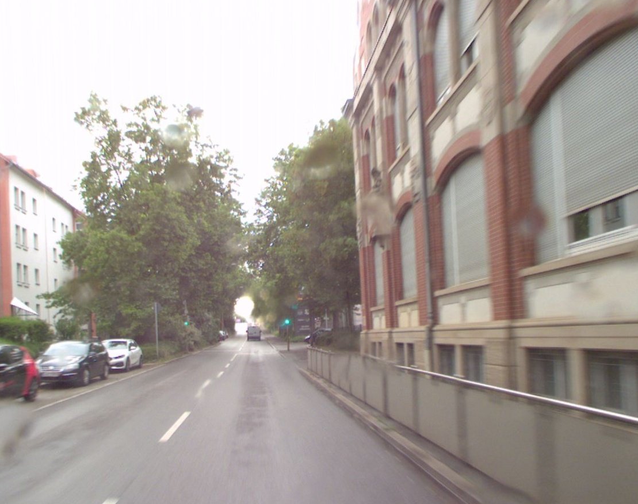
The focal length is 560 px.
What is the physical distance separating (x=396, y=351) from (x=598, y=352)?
32.9 feet

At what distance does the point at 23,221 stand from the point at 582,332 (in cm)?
3992

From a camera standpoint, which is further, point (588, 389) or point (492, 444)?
point (588, 389)

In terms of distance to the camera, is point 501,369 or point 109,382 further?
point 109,382

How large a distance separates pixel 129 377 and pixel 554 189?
1535cm

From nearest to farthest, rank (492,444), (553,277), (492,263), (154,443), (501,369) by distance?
(492,444) < (154,443) < (553,277) < (501,369) < (492,263)

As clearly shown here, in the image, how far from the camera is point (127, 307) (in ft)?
97.1

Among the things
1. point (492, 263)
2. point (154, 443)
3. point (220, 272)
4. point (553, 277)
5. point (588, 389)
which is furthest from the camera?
point (220, 272)

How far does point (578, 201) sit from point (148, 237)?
2534 centimetres

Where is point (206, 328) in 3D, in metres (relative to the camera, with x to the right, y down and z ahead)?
(-11.96, 7.86, 56.85)

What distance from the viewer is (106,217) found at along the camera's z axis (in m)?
32.7

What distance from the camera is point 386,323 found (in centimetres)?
1852

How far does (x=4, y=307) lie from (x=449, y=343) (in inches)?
1194

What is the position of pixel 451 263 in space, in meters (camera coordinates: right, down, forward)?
(3.03, 0.32, 13.80)

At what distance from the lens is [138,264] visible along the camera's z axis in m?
29.0

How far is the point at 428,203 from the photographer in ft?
48.0

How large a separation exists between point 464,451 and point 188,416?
18.6ft

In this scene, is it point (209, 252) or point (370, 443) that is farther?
point (209, 252)

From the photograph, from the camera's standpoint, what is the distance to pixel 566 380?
857 centimetres

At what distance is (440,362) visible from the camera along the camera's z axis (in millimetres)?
13831

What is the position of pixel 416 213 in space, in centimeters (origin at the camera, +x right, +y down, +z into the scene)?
(242, -92, 1515)

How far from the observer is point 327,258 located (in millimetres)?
27123

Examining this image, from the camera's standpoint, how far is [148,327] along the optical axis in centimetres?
2979
